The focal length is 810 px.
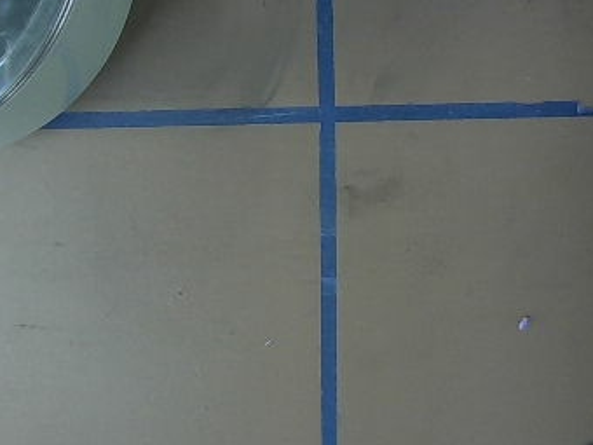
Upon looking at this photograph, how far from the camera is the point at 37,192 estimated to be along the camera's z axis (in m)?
0.49

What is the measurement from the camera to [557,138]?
0.49 meters

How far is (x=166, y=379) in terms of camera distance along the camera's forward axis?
0.52m

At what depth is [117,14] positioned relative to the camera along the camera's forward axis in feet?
1.33

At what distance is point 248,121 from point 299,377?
16.5cm

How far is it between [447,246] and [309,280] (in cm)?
8.8

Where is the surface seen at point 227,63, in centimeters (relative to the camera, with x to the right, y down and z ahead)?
(-4.2, -9.6, 48.2)

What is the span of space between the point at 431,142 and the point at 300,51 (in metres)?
0.10

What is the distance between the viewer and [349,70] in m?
0.48

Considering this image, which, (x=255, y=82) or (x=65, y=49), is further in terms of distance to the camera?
(x=255, y=82)

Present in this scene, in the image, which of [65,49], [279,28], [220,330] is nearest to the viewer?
[65,49]

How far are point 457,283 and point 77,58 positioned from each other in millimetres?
268

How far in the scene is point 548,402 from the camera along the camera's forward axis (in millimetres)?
525

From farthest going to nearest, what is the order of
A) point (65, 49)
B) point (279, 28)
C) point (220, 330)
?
point (220, 330) > point (279, 28) > point (65, 49)

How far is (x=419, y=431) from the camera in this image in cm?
52.6

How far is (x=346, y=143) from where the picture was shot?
49.3cm

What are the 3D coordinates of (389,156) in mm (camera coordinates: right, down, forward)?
(57, -41, 495)

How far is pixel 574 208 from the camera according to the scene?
50.3 cm

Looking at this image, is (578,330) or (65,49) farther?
(578,330)

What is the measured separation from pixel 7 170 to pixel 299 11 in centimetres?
20.3

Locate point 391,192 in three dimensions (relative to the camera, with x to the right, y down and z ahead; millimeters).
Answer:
(58, -19, 499)

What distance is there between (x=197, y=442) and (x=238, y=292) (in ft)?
0.33

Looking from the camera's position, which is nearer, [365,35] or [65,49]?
[65,49]
